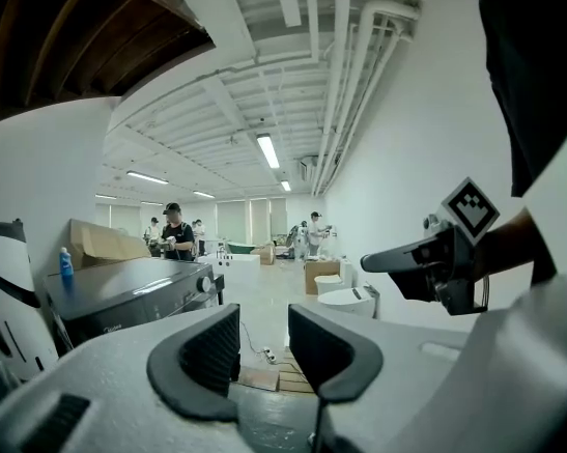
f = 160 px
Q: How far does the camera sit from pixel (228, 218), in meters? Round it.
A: Around 5.16 meters.
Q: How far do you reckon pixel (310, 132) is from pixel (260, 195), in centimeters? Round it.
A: Around 314 centimeters.
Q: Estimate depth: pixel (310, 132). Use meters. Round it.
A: 2.50 meters, roughly.
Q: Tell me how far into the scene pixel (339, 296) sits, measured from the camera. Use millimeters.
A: Pixel (339, 296) sits about 1757 millimeters away.
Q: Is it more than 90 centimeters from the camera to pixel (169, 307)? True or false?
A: false
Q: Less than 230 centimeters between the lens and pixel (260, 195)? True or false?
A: false
